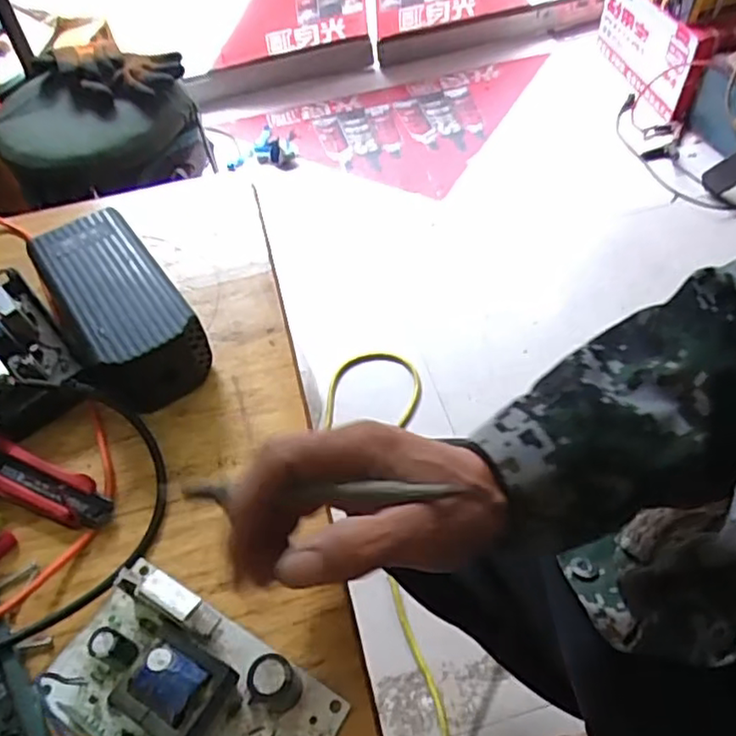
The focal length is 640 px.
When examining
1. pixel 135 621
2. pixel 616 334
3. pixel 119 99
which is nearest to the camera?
pixel 135 621

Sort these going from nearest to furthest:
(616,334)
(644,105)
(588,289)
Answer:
1. (616,334)
2. (588,289)
3. (644,105)

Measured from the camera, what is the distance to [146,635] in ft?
1.164

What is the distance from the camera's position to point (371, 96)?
1603mm

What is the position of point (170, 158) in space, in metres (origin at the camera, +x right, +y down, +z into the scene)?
(-0.286, -0.303, 0.932)

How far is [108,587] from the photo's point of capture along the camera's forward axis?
1.222ft

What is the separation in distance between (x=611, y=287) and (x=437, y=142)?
21.74 inches

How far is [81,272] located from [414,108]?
4.321 feet

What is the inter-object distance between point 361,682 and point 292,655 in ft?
0.129

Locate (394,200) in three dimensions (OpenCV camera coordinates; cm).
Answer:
(5.8, -36.7, 140.7)

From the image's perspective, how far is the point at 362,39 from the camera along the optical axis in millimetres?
1640

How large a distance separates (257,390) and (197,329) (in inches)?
2.39

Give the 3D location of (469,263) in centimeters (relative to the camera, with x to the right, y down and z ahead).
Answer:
(24.3, -25.1, 153.8)

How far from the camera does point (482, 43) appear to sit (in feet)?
5.479

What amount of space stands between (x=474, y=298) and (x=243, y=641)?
4.353 feet

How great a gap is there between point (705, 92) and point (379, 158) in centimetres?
72.2

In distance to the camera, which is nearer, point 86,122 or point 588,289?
point 86,122

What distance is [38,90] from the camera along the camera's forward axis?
926 mm

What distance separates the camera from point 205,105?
65.30 inches

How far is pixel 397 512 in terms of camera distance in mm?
280

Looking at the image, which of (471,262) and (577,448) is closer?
(577,448)

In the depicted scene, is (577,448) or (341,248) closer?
(577,448)

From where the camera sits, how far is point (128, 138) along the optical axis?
2.924 feet
